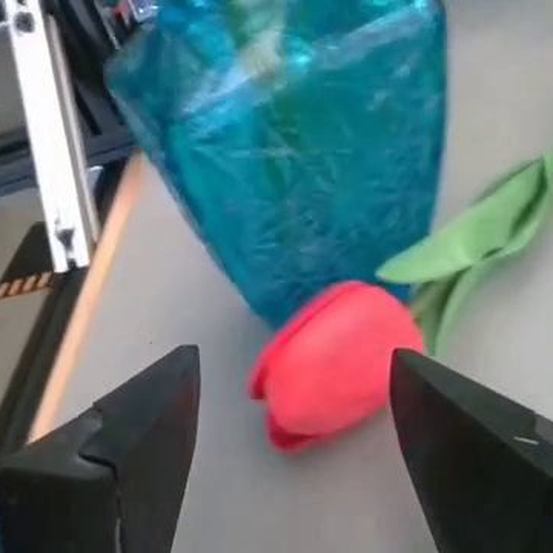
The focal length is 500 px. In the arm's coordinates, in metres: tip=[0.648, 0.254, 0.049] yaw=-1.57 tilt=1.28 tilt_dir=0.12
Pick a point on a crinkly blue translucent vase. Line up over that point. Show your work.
Crinkly blue translucent vase: at (288, 146)
Where the gripper would land: (315, 392)
Offset right in the picture: about 0.012 m, ignoring height (the point only appears left of the landing spot because of the viewpoint)
Offset up in the picture: about 0.025 m
Picture right, in the arm's axes = (cos(yaw), sin(yaw)) = (cos(-1.57), sin(-1.57)) = (0.001, -1.000)
Picture up, in the arm's axes = (-sin(yaw), cos(yaw)) = (1.000, 0.001)
Move = offset right * picture right + offset up * picture up = 0.012 * (0.001, -1.000) + 0.025 * (1.000, 0.001) = (0.025, -0.012) m
New position = tip + move = (0.648, 0.254) + (0.025, -0.012) = (0.673, 0.242) m
Length of the move = sqrt(0.025^2 + (-0.012)^2) = 0.028 m
Lined up to begin with (within 0.02 m)? 0.028 >= 0.02, so no
